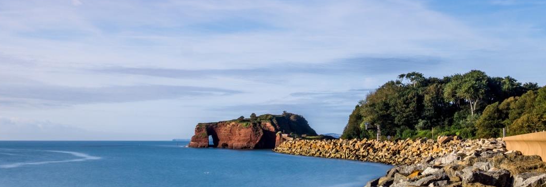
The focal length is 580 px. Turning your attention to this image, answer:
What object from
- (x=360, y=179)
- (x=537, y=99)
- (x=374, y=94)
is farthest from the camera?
(x=374, y=94)

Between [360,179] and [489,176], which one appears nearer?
[489,176]

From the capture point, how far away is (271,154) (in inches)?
2893

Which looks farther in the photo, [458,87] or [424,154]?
[458,87]

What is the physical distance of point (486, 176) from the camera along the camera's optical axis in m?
10.3

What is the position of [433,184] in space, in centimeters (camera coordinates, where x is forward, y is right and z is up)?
(1142, 319, -180)

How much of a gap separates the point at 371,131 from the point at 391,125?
3968mm

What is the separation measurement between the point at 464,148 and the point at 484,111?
23032mm

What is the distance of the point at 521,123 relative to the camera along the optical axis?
4031cm

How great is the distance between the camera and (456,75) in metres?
70.4

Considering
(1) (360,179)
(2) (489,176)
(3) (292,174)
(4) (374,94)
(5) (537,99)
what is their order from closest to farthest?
(2) (489,176) → (1) (360,179) → (3) (292,174) → (5) (537,99) → (4) (374,94)

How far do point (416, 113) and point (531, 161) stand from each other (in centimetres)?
5703

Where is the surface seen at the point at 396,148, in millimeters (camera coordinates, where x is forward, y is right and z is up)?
(46601, 9969, -4434)

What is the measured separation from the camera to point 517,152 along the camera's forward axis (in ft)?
64.0

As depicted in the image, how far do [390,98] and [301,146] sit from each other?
13004 mm

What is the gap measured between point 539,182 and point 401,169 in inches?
564

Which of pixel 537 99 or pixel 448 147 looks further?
pixel 537 99

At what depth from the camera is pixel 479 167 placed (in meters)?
15.2

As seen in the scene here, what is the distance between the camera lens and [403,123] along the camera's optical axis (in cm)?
6900

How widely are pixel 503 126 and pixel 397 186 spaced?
4078 cm

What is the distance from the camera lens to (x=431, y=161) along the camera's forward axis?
28838mm

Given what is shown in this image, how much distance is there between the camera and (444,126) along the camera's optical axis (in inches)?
2579

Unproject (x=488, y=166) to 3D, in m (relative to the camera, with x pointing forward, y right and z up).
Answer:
(15.09, 5.63, -1.91)
